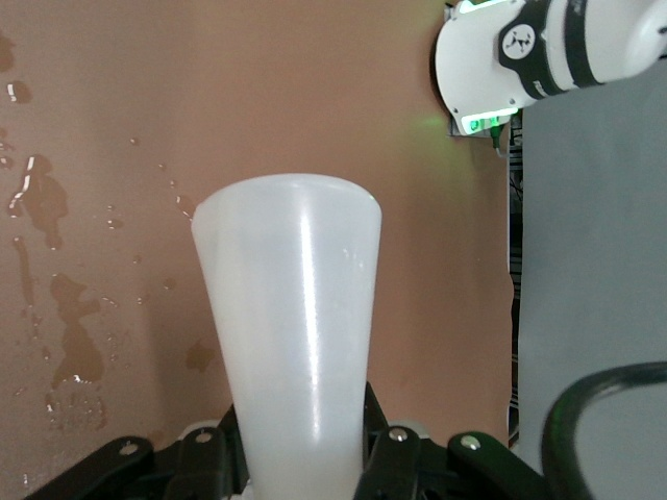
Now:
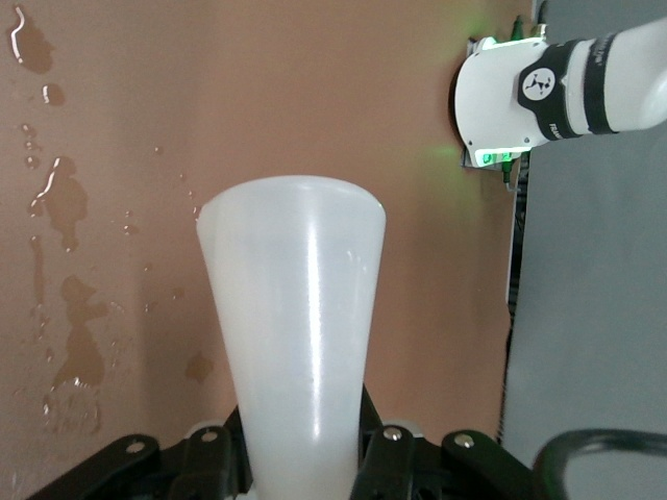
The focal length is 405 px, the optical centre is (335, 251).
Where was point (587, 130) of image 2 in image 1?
[572, 85]
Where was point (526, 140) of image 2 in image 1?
[512, 101]
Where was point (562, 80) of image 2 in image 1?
[542, 35]
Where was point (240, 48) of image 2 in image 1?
[208, 31]
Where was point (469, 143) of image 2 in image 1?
[455, 111]
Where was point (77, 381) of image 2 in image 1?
[77, 378]
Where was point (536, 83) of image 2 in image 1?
[516, 41]
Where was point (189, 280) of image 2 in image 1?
[180, 270]
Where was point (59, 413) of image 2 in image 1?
[63, 410]
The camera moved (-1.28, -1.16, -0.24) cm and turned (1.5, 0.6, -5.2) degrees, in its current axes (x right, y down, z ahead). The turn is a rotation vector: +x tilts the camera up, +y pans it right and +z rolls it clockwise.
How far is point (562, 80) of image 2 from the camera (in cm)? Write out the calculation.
Match in image 1: (542, 35)
Lens distortion: small
With the camera's turn undone = (542, 35) rotated by (-1.5, -0.6, 5.2) degrees = (552, 69)
Shift in y = 69 - 80 = -11 px
Pixels from centre = 69 - 251 = -182 px
Depth = (focal length * move down - pixels from centre * move ahead) / shift = (405 * (-1.16) - (-182) * (-0.24)) / (-11) = (-469.8 - 43.68) / (-11) = -513.48 / (-11) = 46.7 cm
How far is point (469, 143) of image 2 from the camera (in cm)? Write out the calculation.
Match in image 1: (455, 111)
Lens distortion: small
With the camera's turn undone = (455, 111) rotated by (-1.5, -0.6, 5.2) degrees = (461, 134)
Shift in y = 134 - 143 = -9 px, too small to triangulate
Depth by eye: about 58.1 cm
